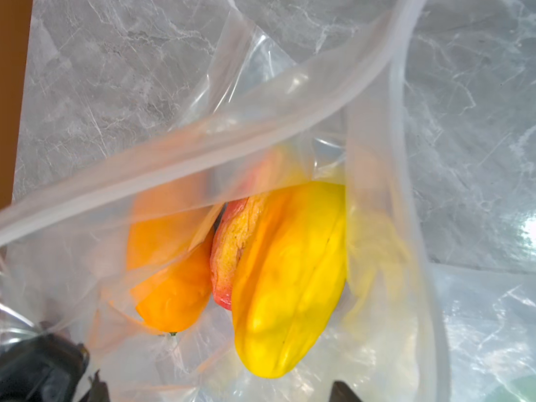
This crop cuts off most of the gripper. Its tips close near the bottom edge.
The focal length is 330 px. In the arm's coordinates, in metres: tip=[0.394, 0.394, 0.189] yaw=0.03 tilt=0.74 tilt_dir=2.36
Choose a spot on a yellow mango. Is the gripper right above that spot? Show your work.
Yellow mango: pixel (289, 276)
Going straight down, the gripper lands at: (319, 321)
Gap right in the picture ≈ -0.011 m
Gap up in the picture ≈ 0.023 m
Picture right, in the arm's axes = (cos(yaw), sin(yaw)) = (cos(0.03), sin(0.03)) = (1.000, 0.030)
Picture up, in the arm's axes = (-sin(yaw), cos(yaw)) = (-0.030, 1.000)
Move = gap right * picture right + gap up * picture up = -0.011 * (1.000, 0.030) + 0.023 * (-0.030, 1.000) = (-0.012, 0.023) m
Target = tip + move = (0.394, 0.394) + (-0.012, 0.023) = (0.382, 0.417) m
Distance to move = sqrt((-0.012)^2 + 0.023^2) = 0.026 m
Lined up (within 0.02 m)? 0.026 >= 0.02, so no
